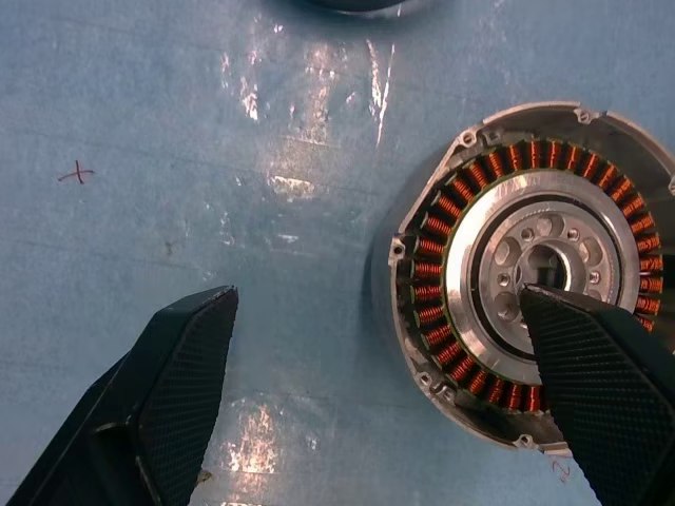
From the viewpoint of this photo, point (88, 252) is 129 millimetres away.
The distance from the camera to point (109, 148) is 130 millimetres.
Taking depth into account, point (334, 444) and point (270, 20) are 142 millimetres apart.
